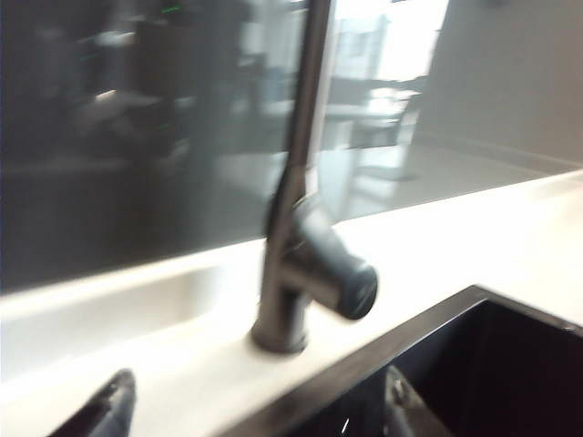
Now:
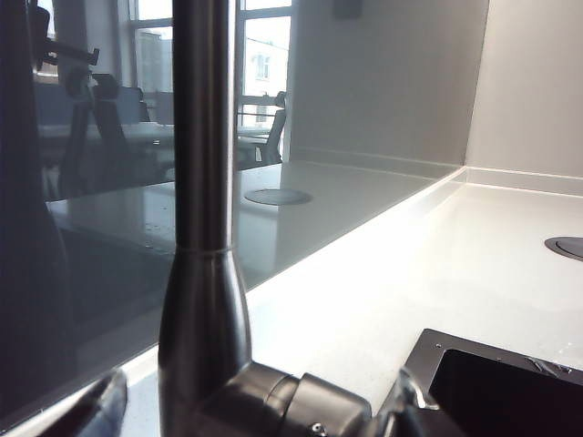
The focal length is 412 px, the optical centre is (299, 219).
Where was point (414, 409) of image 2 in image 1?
on the gripper
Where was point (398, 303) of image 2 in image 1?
[458, 266]
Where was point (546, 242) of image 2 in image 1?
out of view
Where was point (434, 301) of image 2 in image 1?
[492, 271]
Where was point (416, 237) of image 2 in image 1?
[504, 224]
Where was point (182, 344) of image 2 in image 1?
[278, 218]
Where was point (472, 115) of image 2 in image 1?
out of view
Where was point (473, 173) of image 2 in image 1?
out of view
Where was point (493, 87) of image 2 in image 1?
out of view
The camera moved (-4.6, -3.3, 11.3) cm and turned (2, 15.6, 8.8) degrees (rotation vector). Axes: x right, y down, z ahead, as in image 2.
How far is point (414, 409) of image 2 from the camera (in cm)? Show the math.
In image 1: it moves with the camera, so can't triangulate
Estimated depth ≈ 8.3 cm
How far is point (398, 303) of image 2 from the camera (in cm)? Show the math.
In image 1: (458, 266)
Lens distortion: small
Without the rotation = (458, 266) rotated by (-2, -15.6, -8.8) degrees = (345, 262)
Parallax in x = 345 - 398 = -53 px
Pixels from centre = 345 - 299 = 46 px
Depth = (focal length * move right - pixels from centre * move ahead) / parallax = (412 * (-4.6) - 46 * 11.3) / (-53) = (-1895.2 - 519.8) / (-53) = -2415 / (-53) = 45.6 cm
